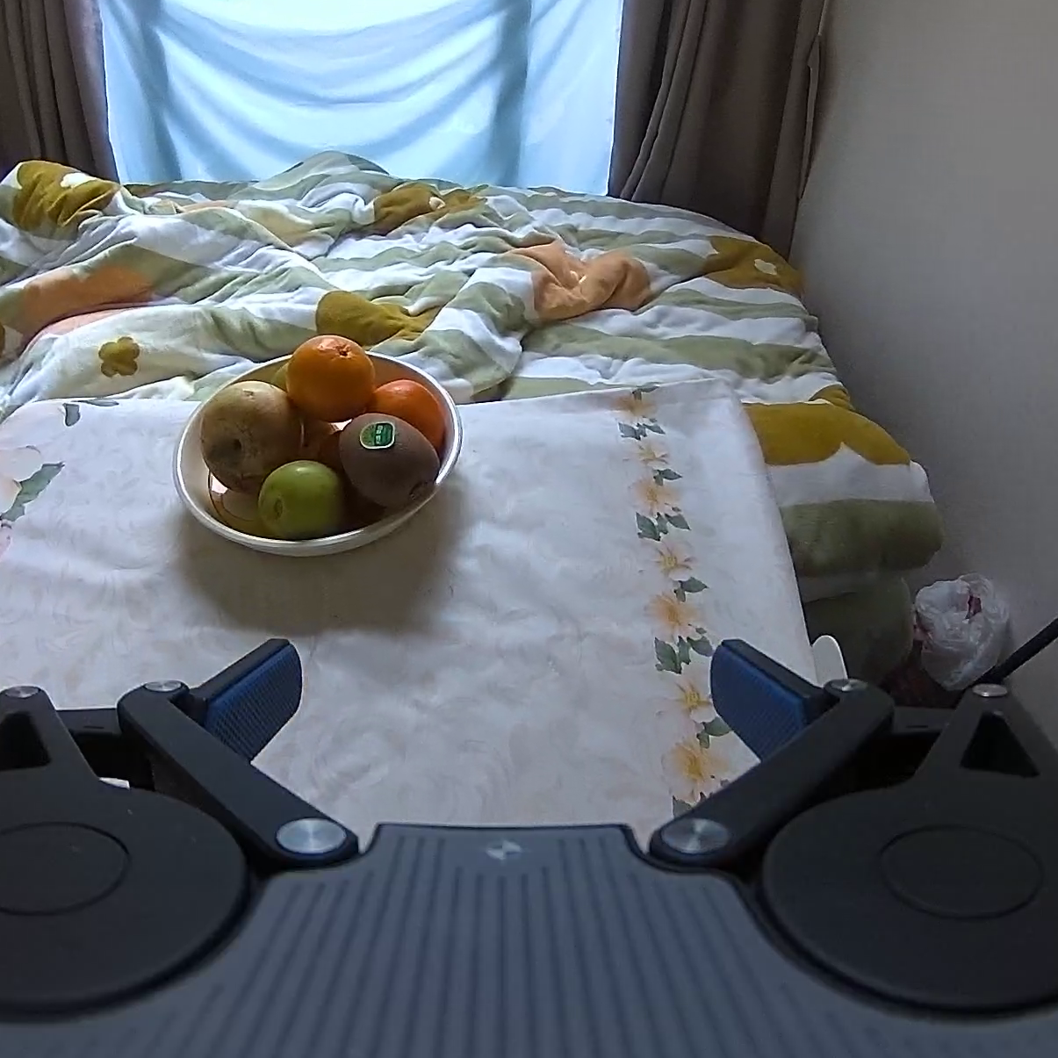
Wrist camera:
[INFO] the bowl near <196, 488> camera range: 38.8 cm
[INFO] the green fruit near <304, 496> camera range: 35.5 cm
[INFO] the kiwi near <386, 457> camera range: 35.4 cm
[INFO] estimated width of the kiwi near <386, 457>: 5.7 cm
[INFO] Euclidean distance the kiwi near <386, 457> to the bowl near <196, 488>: 13.8 cm
